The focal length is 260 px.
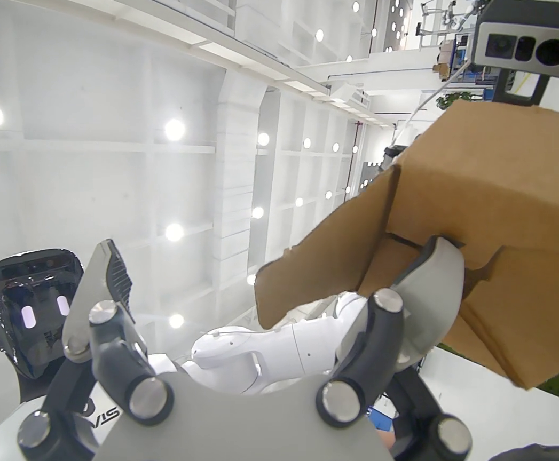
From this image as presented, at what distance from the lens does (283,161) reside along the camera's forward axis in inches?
191.50

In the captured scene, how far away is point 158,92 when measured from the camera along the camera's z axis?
3.21 m

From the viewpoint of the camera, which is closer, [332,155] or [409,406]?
[409,406]

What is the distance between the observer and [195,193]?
13.311ft

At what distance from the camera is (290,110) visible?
4593 millimetres

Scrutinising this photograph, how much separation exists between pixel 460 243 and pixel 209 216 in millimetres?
4483

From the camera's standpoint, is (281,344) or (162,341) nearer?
(281,344)

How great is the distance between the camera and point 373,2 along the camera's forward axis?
4518mm

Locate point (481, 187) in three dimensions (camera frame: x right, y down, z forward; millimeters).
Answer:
(64, -14, 82)

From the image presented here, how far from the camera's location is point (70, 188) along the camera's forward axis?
2.69 metres

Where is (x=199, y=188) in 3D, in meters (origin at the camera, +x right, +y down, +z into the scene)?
(-1.323, -0.701, 4.096)

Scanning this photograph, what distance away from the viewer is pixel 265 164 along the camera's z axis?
4.69 m

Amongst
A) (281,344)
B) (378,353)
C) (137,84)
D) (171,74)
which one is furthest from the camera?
(171,74)

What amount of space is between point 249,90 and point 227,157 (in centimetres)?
113.2

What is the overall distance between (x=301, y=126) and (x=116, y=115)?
3241 millimetres

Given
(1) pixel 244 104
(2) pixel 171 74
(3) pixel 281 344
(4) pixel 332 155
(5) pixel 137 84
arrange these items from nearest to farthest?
(3) pixel 281 344 < (5) pixel 137 84 < (2) pixel 171 74 < (1) pixel 244 104 < (4) pixel 332 155

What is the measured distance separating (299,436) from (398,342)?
37 millimetres

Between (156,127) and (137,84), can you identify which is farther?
(156,127)

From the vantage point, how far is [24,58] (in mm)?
2039

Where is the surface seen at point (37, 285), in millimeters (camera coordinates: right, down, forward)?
(-411, 95, 385)

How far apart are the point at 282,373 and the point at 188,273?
4196 millimetres

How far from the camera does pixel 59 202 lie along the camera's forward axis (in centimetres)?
264.1

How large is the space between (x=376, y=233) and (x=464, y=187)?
0.113 feet
